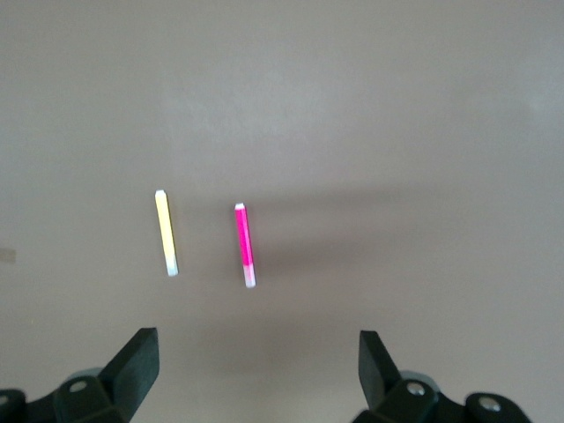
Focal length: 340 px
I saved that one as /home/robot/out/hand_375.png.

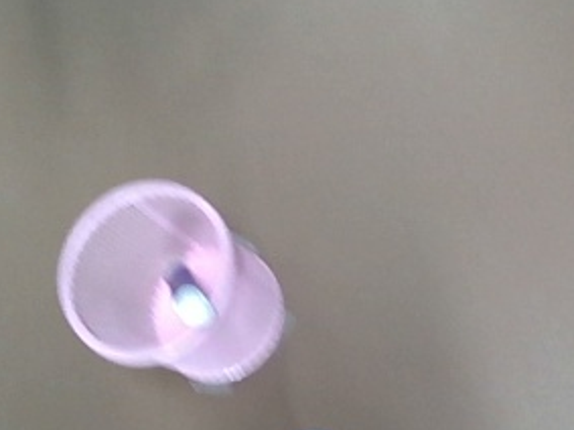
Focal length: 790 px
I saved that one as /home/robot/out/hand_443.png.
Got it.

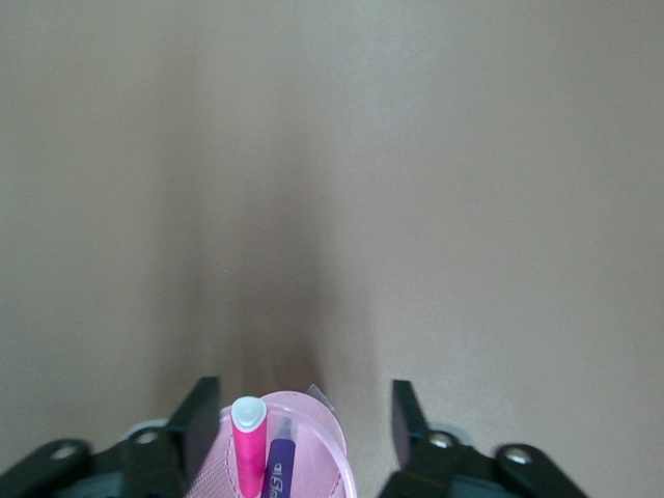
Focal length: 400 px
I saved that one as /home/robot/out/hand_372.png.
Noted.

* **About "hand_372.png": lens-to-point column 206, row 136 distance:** 0.33 m
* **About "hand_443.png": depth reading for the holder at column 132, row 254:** 0.41 m
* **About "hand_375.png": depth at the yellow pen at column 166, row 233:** 0.52 m
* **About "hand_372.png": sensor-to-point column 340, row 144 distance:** 0.32 m
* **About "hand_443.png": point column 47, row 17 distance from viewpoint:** 0.58 m
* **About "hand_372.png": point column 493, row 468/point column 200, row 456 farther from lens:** Point column 200, row 456
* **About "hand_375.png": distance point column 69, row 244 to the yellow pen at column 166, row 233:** 0.16 m
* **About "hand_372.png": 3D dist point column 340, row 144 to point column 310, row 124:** 0.03 m
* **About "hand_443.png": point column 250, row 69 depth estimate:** 0.52 m
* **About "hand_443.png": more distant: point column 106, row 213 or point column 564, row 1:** Point column 564, row 1
